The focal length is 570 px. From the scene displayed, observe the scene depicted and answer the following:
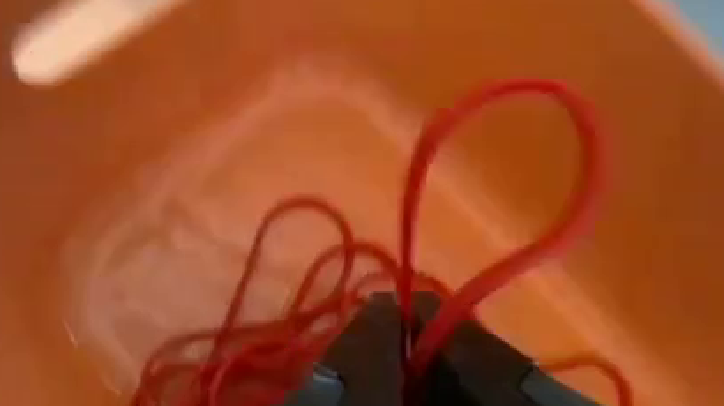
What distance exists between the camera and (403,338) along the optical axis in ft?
0.283

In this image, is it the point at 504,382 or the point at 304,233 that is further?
the point at 304,233

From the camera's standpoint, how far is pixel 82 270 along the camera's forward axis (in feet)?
0.507

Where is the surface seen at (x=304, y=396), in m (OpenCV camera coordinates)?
(-0.007, 0.023, 0.067)

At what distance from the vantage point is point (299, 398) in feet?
0.217

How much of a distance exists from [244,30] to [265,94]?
30mm

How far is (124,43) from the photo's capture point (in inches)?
4.84

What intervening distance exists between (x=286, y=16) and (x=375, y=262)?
7.3 centimetres

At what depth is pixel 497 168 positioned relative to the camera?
0.172 m

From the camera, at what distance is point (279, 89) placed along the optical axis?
0.591ft

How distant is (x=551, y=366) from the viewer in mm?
171

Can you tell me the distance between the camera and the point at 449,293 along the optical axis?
0.169 metres

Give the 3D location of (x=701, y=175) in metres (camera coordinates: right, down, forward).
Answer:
(0.072, -0.006, 0.125)

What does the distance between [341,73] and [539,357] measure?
0.346ft

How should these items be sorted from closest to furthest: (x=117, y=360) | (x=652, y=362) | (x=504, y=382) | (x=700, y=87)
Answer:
(x=504, y=382) → (x=700, y=87) → (x=117, y=360) → (x=652, y=362)

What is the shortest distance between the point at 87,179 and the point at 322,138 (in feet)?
0.225

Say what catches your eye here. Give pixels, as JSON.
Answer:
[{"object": "red band", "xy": [500, 191]}]

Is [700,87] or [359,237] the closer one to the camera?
[700,87]
